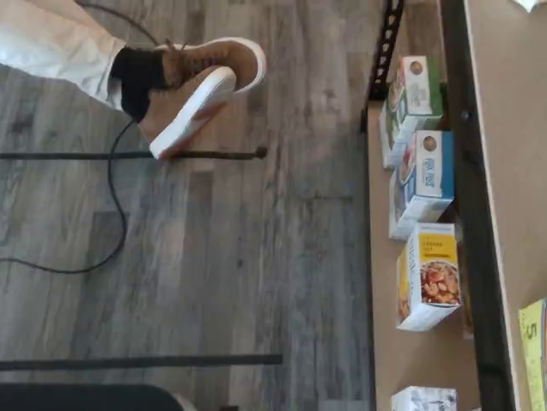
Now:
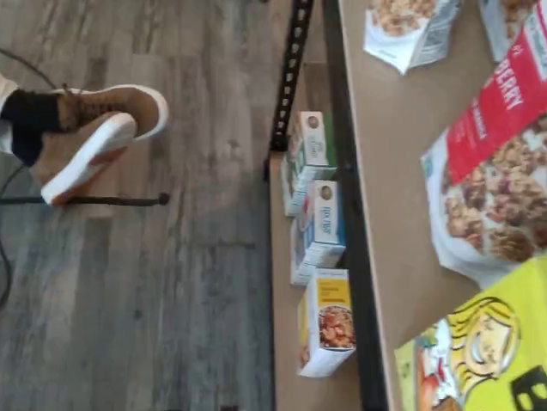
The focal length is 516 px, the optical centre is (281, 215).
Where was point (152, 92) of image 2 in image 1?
[250, 44]
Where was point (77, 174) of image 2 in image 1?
[182, 130]
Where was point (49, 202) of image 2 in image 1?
[157, 156]
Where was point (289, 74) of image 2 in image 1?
[391, 17]
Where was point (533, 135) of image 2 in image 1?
out of view
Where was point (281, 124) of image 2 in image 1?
[380, 71]
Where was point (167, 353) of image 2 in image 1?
[267, 301]
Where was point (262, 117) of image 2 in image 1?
[359, 65]
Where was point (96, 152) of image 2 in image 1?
[199, 107]
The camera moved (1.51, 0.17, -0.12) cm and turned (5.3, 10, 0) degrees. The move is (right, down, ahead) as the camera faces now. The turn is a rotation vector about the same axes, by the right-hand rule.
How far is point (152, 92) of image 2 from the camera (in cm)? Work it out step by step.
In image 1: (250, 44)
Lens distortion: small
Without the rotation = (250, 44) rotated by (-5.3, -10, 0) degrees = (160, 92)
Disparity in x = 160 - 152 = 8 px, too small to triangulate
Depth ≈ 106.2 cm
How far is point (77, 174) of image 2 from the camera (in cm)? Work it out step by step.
In image 1: (182, 130)
Lens distortion: small
Without the rotation = (182, 130) rotated by (-5.3, -10, 0) degrees = (86, 176)
Disparity in x = 86 - 77 = 9 px, too small to triangulate
Depth ≈ 106.6 cm
